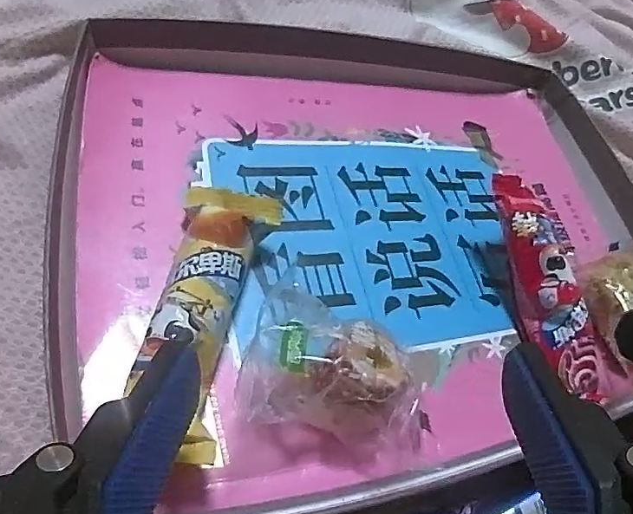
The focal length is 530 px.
> Say whether the point at (435, 291) sits closer to the lens than the point at (604, 192) does.
yes
> Which is the closer of the two, the point at (195, 322) or the point at (392, 424)?
the point at (195, 322)
> Measure the straight-line distance from the point at (13, 322) to the point at (435, 291).
174 millimetres
> Next, the distance between the point at (195, 322) and the point at (524, 100).
272 millimetres
> If you stretched a string from the point at (234, 277) straight to the point at (604, 192), how long would it be?
241 millimetres
> Could you estimate how far the point at (524, 100) is from the camera?
329 millimetres
> How far from the camera would you say the point at (13, 322) is?
171 millimetres
> What's the camera depth reading for the point at (234, 277)?
185 millimetres
